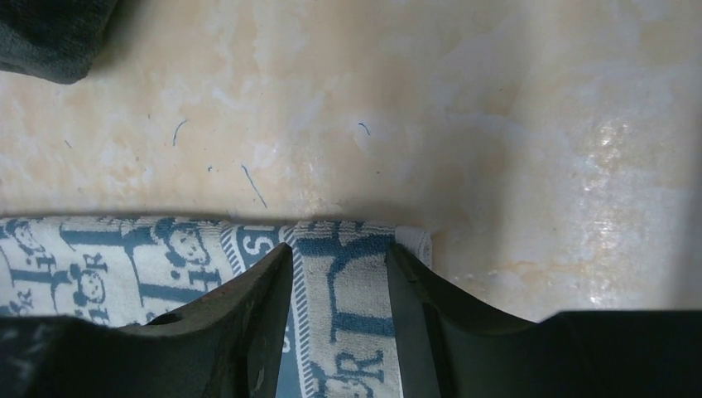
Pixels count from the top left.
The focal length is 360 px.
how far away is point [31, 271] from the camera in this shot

I'd estimate 0.279 metres.

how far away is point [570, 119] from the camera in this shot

I'd estimate 0.120 metres.

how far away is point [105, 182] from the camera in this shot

I'd estimate 0.228 metres.

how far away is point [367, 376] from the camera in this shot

I'd estimate 0.167 metres.

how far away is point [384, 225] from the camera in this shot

I'd estimate 0.152 metres.

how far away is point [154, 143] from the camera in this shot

I'd estimate 0.202 metres.

